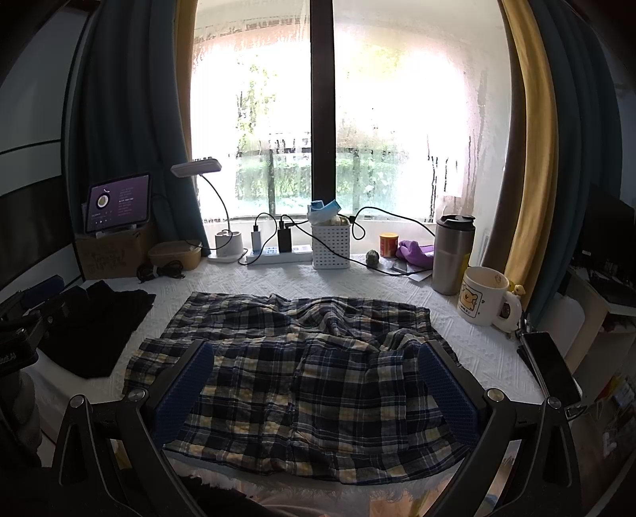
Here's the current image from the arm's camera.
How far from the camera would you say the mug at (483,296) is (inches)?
13.8 inches
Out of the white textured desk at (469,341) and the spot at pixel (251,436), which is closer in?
the spot at pixel (251,436)
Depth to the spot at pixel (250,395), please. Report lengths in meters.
0.265 meters
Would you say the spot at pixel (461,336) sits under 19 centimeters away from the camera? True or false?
false
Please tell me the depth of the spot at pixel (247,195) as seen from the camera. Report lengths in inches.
29.0 inches
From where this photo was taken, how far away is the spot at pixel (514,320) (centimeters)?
31.2 centimeters
